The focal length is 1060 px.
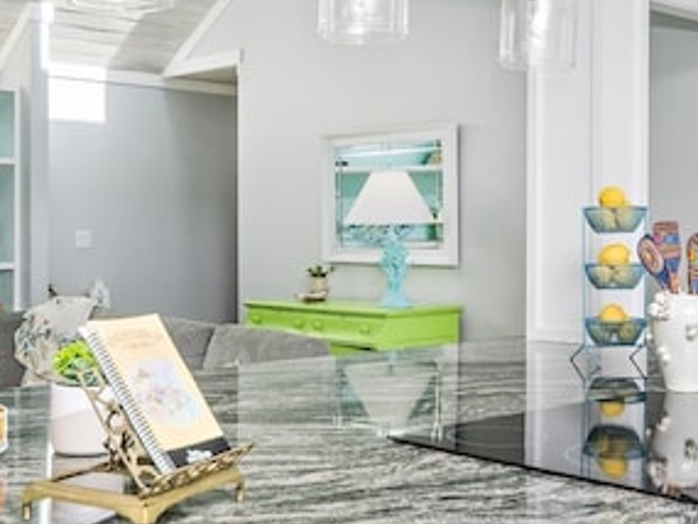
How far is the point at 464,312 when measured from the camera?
491 cm

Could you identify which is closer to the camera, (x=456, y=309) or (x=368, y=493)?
(x=368, y=493)

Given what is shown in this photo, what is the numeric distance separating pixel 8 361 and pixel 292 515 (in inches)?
178

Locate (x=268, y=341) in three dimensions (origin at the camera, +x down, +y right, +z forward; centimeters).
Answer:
(32, -33, 433)

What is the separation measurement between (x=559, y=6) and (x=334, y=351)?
2523 mm

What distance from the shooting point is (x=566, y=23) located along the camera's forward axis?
8.91ft

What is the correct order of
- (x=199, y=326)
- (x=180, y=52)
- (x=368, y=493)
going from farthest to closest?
(x=180, y=52)
(x=199, y=326)
(x=368, y=493)

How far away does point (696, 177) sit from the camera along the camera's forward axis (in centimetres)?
475

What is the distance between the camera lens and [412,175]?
5154 millimetres

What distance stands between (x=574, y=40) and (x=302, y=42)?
3320 mm

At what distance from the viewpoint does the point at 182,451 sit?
127 centimetres

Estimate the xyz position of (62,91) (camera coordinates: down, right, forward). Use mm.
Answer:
(-1103, -1852, 6910)

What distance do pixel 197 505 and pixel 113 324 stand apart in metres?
0.24

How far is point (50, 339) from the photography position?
4.74 meters

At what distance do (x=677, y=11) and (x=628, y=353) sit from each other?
5.30 ft

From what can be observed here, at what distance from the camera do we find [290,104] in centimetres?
597

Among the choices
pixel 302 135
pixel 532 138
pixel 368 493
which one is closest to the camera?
pixel 368 493

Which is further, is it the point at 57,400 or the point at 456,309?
the point at 456,309

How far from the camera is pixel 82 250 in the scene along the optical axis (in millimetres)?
6989

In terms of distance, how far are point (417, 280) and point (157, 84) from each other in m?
2.97

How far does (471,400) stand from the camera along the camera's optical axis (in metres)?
2.07

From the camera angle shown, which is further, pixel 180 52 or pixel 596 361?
pixel 180 52

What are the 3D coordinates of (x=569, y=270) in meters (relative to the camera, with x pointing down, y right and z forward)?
(0.03, 0.72, 3.47)
